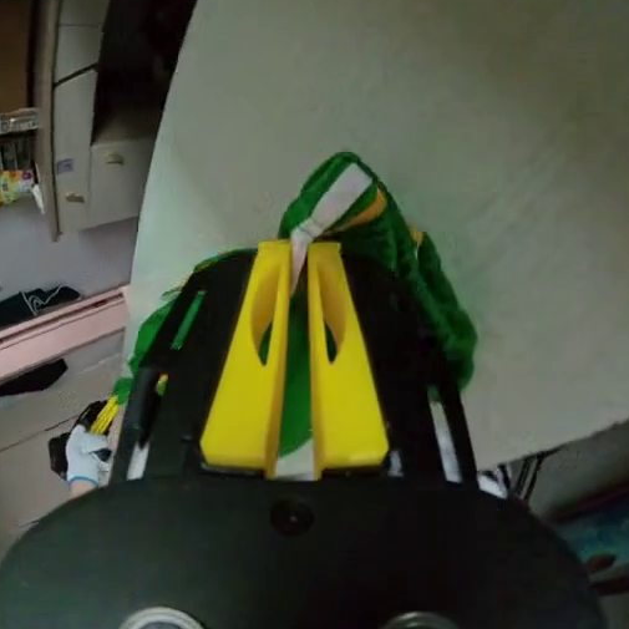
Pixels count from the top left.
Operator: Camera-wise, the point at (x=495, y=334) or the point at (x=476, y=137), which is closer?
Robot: The point at (x=476, y=137)
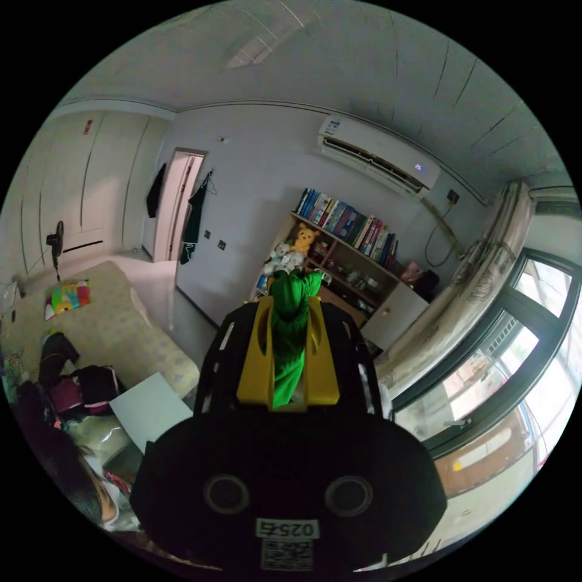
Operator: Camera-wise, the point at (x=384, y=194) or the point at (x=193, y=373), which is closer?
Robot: The point at (x=384, y=194)
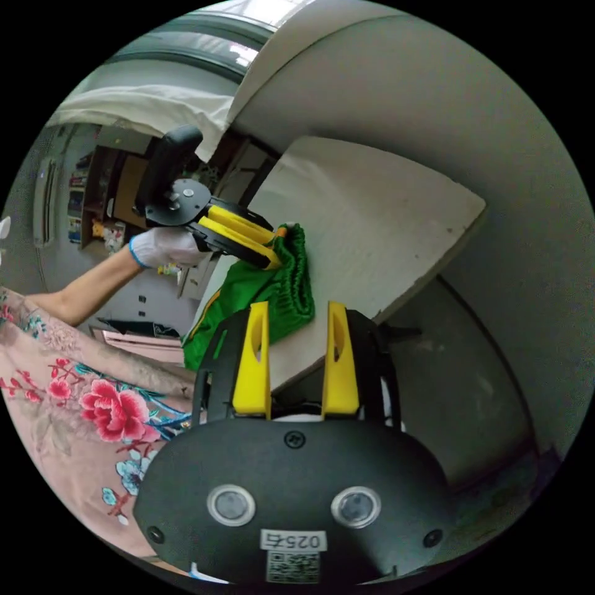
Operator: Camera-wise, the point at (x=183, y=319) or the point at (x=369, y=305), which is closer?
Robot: The point at (x=369, y=305)
